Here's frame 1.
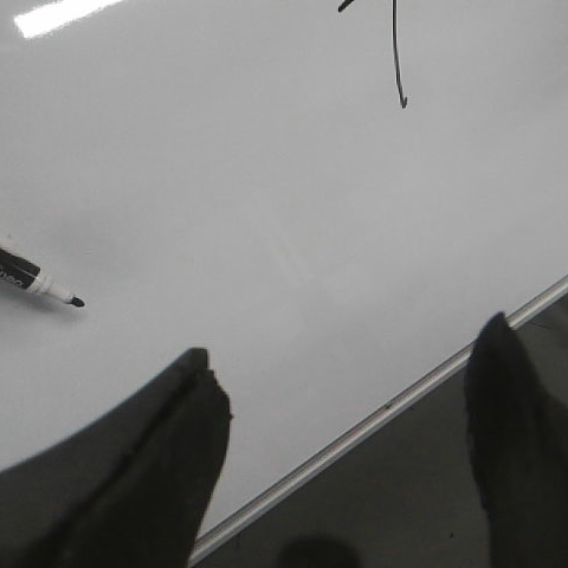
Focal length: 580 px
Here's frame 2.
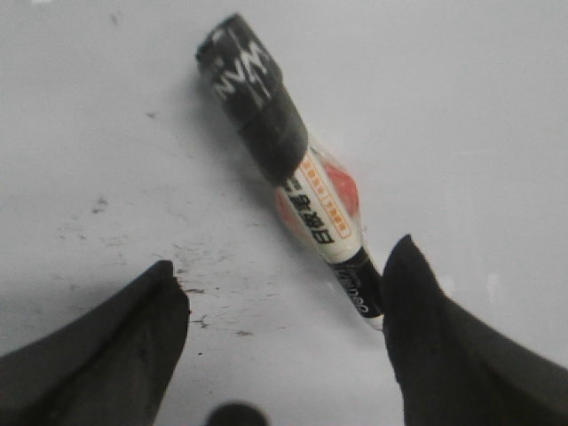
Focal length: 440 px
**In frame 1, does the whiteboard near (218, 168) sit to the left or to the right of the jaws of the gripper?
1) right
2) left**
2)

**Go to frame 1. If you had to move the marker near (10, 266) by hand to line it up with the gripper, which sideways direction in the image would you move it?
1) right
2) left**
1)

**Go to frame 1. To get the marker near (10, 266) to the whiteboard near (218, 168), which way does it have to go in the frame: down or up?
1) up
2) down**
1)

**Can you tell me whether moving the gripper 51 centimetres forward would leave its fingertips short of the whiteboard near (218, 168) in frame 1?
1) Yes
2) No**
2)

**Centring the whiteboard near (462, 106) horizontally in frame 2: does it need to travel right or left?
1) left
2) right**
1)

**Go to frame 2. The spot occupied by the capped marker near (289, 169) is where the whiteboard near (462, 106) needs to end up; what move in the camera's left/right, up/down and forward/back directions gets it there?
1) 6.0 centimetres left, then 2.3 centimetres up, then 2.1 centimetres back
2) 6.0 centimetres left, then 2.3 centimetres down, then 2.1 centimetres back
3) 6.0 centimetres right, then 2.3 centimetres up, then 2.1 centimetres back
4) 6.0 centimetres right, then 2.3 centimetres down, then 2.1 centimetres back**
2)

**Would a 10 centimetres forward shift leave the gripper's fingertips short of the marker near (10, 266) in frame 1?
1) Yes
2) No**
1)

